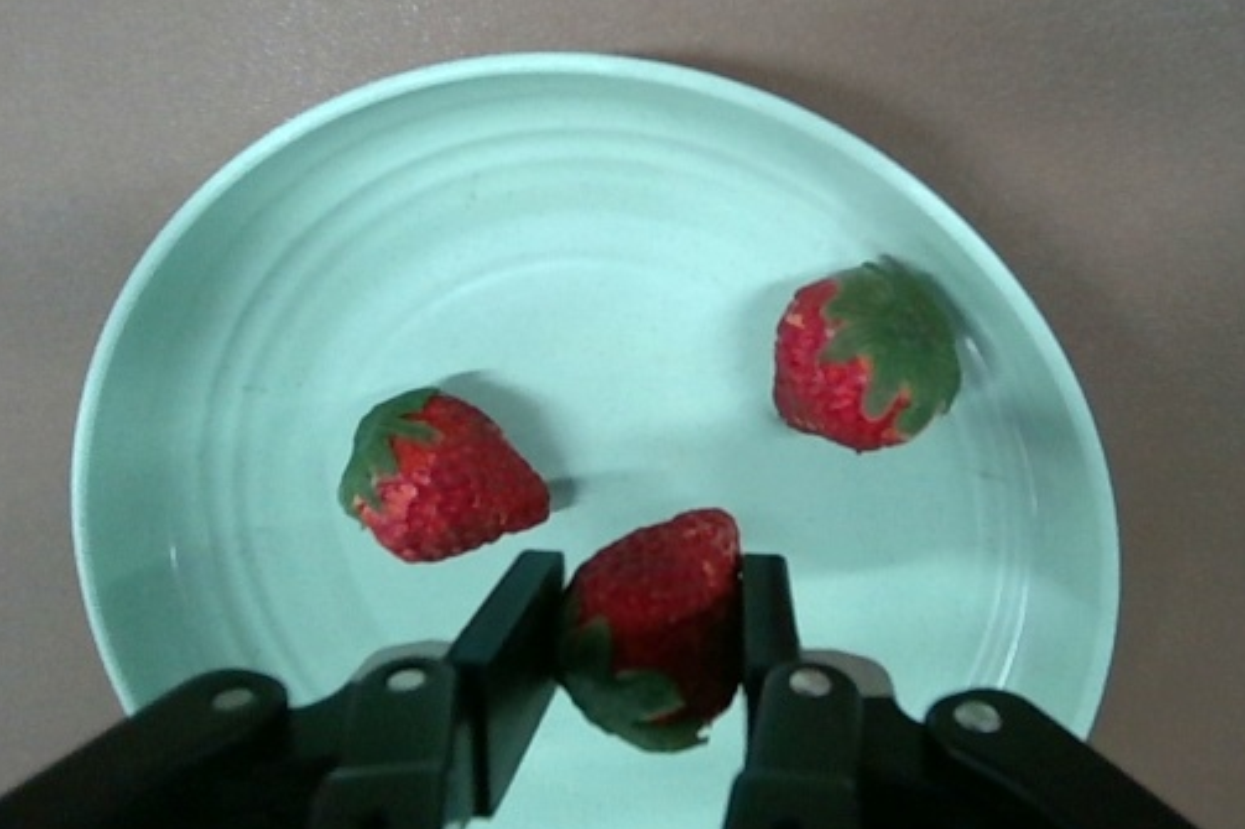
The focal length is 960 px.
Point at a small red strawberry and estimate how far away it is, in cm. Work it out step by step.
Location: (436, 481)
Endpoints: (368, 413), (494, 539)
Size in pixels = √((494 − 368)² + (539 − 413)²) = 178 px
True size ≈ 3.4 cm
Distance from the camera = focal length × true size / size in pixels = 960 × 3.4 / 178 = 18.3 cm
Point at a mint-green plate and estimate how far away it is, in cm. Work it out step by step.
Location: (575, 238)
Endpoints: (89, 373), (1081, 399)
Size in pixels = √((1081 − 89)² + (399 − 373)²) = 992 px
True size ≈ 17.9 cm
Distance from the camera = focal length × true size / size in pixels = 960 × 17.9 / 992 = 17.3 cm
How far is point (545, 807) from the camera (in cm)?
21.6
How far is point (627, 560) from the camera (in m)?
0.145
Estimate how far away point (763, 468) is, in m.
0.192
